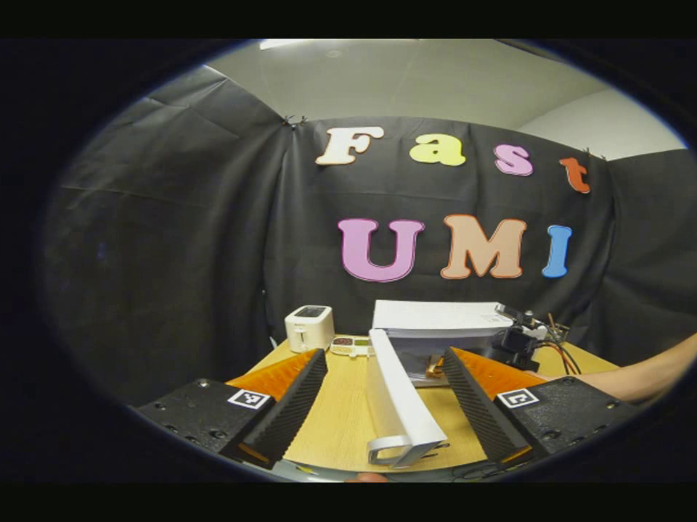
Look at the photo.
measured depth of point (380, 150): 74.7 centimeters.
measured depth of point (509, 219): 66.0 centimeters.
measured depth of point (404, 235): 75.3 centimeters.
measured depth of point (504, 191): 65.6 centimeters.
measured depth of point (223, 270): 67.2 centimeters.
